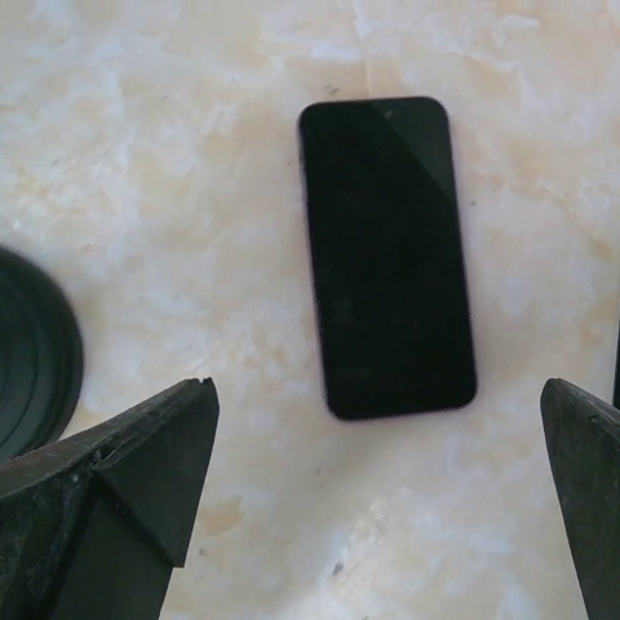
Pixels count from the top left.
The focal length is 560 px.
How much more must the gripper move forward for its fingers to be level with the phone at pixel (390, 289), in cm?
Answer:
9.3 centimeters
